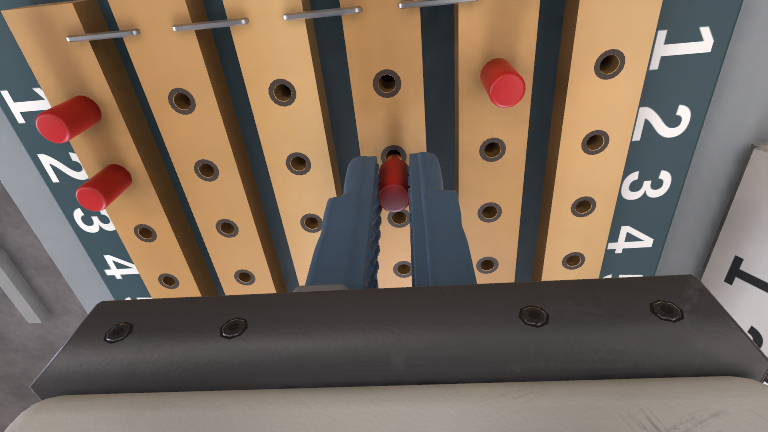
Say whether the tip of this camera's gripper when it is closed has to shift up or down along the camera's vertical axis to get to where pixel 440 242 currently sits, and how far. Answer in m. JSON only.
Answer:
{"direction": "down", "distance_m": 0.021}

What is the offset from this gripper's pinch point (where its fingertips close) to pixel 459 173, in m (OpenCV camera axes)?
(0.028, -0.003, 0.016)

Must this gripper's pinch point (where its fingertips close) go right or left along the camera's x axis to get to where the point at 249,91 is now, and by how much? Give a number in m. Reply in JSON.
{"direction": "left", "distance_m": 0.055}

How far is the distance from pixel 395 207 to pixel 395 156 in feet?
0.095

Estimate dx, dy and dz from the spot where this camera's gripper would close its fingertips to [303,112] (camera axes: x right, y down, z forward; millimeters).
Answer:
(-36, -26, 4)

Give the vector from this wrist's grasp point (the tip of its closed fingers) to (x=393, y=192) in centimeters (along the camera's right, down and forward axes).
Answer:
(-0.1, 0.7, -1.7)

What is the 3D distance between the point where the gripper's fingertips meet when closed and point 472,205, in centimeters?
4.3

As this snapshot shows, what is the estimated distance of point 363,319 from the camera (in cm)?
7.2

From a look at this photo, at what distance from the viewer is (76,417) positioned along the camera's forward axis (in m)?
0.061

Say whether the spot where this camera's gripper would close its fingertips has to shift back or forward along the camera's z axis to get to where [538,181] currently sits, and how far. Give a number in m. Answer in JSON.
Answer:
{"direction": "forward", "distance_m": 0.032}

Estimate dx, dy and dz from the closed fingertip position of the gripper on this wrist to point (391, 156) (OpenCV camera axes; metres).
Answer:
(-0.001, -0.009, 0.007)

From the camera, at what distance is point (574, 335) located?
0.066 meters

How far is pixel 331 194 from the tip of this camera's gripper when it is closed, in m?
0.036

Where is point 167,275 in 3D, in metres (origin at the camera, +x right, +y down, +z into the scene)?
(-0.109, 0.030, 0.216)

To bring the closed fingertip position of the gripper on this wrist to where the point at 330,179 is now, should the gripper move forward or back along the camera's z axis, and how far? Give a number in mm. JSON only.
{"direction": "forward", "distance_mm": 20}

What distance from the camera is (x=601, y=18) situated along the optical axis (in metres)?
0.145

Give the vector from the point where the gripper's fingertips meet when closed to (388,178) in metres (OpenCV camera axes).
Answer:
(-0.003, 0.002, -0.014)

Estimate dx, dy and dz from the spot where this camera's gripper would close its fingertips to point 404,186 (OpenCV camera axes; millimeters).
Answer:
(3, 5, -17)
